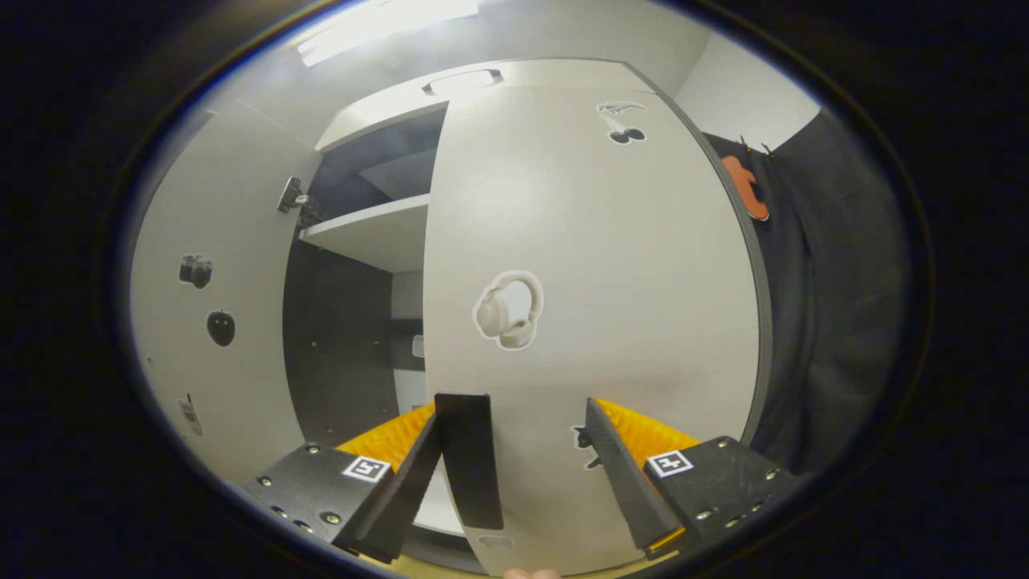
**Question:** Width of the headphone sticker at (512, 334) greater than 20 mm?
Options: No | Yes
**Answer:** Yes

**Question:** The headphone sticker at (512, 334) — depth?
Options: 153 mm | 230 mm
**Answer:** 153 mm

